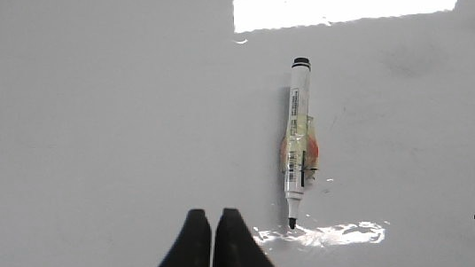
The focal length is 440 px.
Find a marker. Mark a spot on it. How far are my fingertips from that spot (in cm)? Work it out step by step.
Where the fingertips would meet: pixel (211, 240), depth: about 11.6 cm
Marker: pixel (296, 133), depth: about 34.1 cm
Forward = object depth - fingertip depth = 34.1 - 11.6 = 22.5 cm
Right of the fingertips: about 6.5 cm
Down from the fingertips: about -2.0 cm
Straight-line distance = sqrt(forward^2 + right^2 + down^2) = sqrt(22.5^2 + 6.5^2 + (-2.0)^2) = 23.5 cm
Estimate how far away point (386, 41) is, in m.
0.397
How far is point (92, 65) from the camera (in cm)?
38.8
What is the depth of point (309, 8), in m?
0.409
